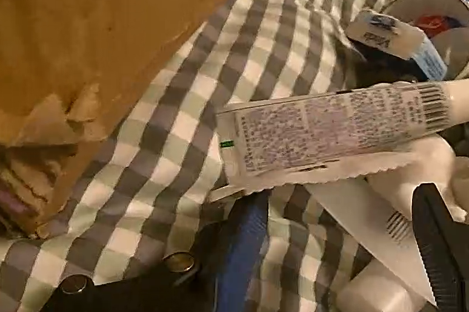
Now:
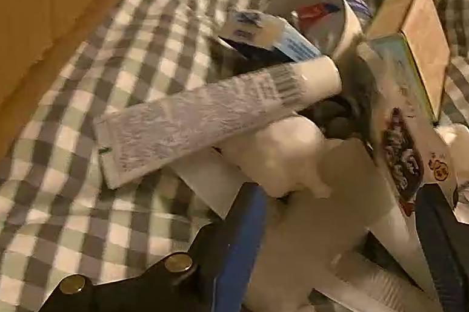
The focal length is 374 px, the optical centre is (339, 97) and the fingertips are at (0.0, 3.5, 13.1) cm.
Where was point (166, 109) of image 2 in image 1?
[303, 112]
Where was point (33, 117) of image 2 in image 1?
[144, 97]
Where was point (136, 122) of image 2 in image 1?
[266, 121]
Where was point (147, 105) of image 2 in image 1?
[279, 104]
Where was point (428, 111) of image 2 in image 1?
out of view
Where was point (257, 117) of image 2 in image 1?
[400, 136]
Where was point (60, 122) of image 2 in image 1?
[179, 108]
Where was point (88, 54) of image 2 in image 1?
[209, 35]
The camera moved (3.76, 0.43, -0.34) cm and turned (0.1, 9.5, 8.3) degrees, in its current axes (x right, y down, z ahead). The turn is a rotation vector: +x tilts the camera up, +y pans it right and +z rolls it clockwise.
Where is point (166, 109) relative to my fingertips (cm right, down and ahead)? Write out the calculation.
In image 1: (303, 112)
Lens distortion: too large to triangulate
Depth ≈ 15.2 cm
Right of the camera ≈ -7.6 cm
Down from the camera ≈ 0.5 cm
Offset = (right, down, depth) − fingertips = (-7.6, 0.5, 15.2) − (0.0, 3.5, 13.1) = (-7.6, -3.0, 2.1) cm
Is that point where the fingertips would close? no
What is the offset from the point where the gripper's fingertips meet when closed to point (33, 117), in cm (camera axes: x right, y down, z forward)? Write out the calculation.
In image 1: (144, 97)
Lens distortion: too large to triangulate
Depth ≈ 12.6 cm
Right of the camera ≈ -13.7 cm
Down from the camera ≈ 0.9 cm
Offset = (right, down, depth) − fingertips = (-13.7, 0.9, 12.6) − (0.0, 3.5, 13.1) = (-13.7, -2.6, -0.5) cm
Is that point where the fingertips would close? no
